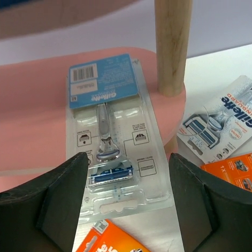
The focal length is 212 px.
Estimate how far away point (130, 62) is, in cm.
25.5
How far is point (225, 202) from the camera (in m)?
0.06
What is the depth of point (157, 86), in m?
0.26
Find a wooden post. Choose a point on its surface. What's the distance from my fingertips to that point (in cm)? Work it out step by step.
Where the fingertips would meet: pixel (124, 154), depth ≈ 14.9 cm
Wooden post: pixel (172, 48), depth ≈ 18.9 cm
Ahead = object depth - fingertip depth = 18.9 - 14.9 = 4.0 cm
Right of the fingertips ≈ 4.2 cm
Down from the fingertips ≈ -9.0 cm
Total distance = √(ahead² + right² + down²) = √(4.0² + 4.2² + (-9.0)²) = 10.7 cm
